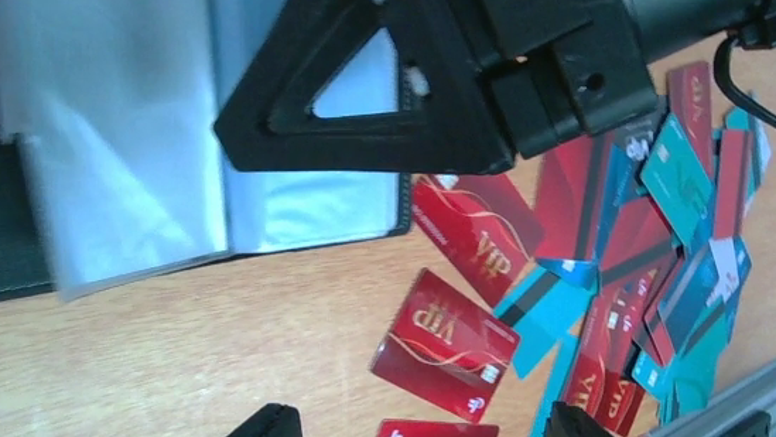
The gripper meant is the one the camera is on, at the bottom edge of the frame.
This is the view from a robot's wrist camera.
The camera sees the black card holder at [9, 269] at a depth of 16 centimeters.
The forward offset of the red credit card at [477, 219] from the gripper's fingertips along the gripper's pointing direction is 18 centimeters.
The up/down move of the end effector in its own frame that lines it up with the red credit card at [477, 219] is 4 centimeters down.
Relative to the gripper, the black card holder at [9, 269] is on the left.
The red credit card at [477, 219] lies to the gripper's right.
